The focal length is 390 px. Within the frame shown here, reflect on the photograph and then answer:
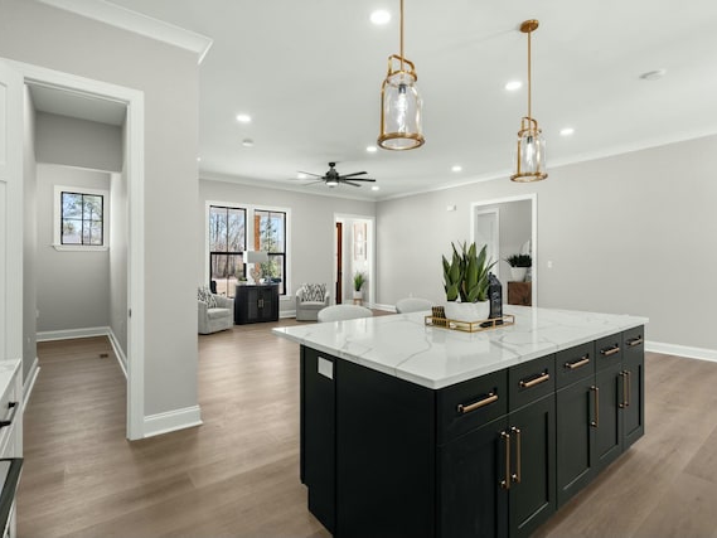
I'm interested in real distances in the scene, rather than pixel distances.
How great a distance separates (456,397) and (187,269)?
7.41ft

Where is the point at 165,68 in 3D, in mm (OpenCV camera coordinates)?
(-1366, -1418, 2745)

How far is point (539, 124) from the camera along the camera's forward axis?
4.52 meters

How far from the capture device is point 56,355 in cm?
491

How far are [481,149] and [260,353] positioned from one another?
4.23 m

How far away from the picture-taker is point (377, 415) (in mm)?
1485

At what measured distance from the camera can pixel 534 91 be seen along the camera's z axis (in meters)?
3.68

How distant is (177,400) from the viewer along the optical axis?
283 centimetres

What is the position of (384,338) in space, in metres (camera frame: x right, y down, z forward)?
(0.13, 0.33, 1.86)

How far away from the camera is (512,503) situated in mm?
1538

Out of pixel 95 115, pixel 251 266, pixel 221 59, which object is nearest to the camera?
pixel 221 59

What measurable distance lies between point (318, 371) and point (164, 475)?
1.22m

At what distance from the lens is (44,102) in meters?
3.46

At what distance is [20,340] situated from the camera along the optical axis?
2.13 meters

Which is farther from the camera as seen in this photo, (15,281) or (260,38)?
(260,38)

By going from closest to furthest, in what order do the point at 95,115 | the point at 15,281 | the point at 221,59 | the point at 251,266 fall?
1. the point at 15,281
2. the point at 221,59
3. the point at 95,115
4. the point at 251,266

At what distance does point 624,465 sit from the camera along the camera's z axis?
93.1 inches

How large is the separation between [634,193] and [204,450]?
5918 mm

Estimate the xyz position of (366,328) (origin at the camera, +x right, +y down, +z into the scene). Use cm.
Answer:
(4, 32, 211)

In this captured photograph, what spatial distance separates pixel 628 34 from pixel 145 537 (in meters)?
4.17

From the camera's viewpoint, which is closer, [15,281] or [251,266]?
[15,281]

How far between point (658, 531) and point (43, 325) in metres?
7.33

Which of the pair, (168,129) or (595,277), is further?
(595,277)
